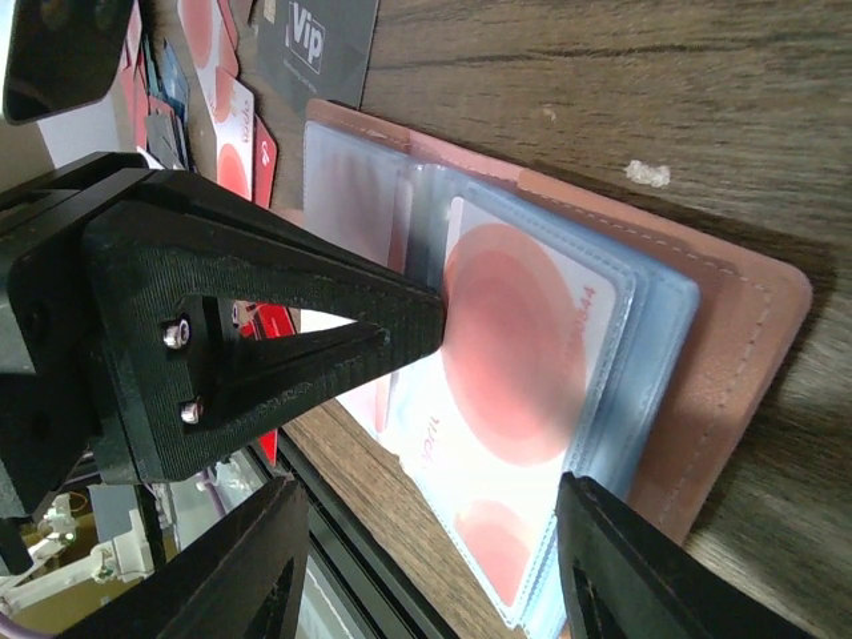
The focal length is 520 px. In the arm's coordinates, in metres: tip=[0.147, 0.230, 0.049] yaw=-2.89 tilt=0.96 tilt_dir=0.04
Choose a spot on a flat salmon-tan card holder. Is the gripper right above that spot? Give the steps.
Flat salmon-tan card holder: at (719, 308)
Spot straight below the gripper: (542, 458)
Error right in the image ≈ 0.028 m
Error up in the image ≈ 0.038 m
Image right, in the arm's axes = (cos(yaw), sin(yaw)) = (cos(-2.89), sin(-2.89)) = (-0.969, -0.249)
Image up, in the arm's axes = (-sin(yaw), cos(yaw)) = (0.249, -0.969)
Move = error right * image right + error up * image up = 0.028 * (-0.969, -0.249) + 0.038 * (0.249, -0.969) = (-0.018, -0.044) m
New position = tip + move = (0.147, 0.230) + (-0.018, -0.044) = (0.129, 0.186) m
Distance to move = sqrt((-0.018)^2 + (-0.044)^2) = 0.048 m
Lined up (within 0.02 m)? 0.048 >= 0.02, so no
